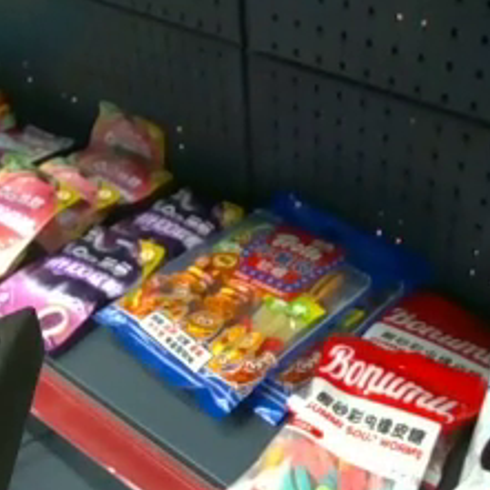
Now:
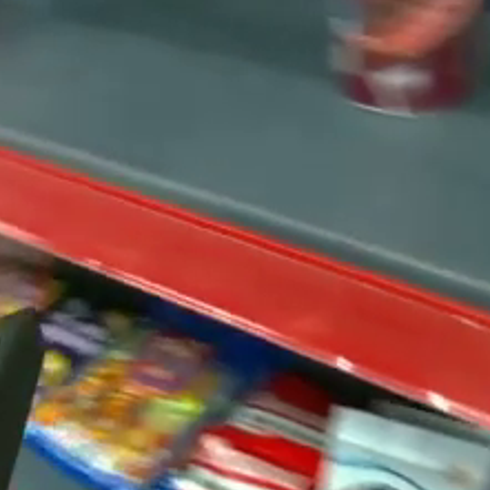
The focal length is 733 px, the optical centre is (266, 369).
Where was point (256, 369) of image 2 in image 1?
[391, 279]
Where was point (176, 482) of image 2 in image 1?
[286, 394]
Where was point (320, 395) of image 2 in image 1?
[469, 320]
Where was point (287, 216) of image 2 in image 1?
out of view
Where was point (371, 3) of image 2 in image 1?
out of view
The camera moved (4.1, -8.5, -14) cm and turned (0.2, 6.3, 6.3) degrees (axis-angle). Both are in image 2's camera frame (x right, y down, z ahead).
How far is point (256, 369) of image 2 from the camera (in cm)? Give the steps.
Match in image 1: (391, 279)
Lens distortion: small
Corrected for the turn = (391, 279) rotated by (-0.2, -6.3, -6.3) degrees = (299, 274)
Disparity in y = 274 - 369 = -95 px
Pixels from centre = 274 - 369 = -95 px
Depth = (focal length · move down - pixels from centre · move ahead) / disparity = (733 · (-8.5) - (-95) · (-14)) / (-95) = (-6230.5 - 1330) / (-95) = -7560.5 / (-95) = 79.6 cm
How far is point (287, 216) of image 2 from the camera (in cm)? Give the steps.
Match in image 1: out of view, so can't triangulate
Depth by eye ≈ 30.2 cm
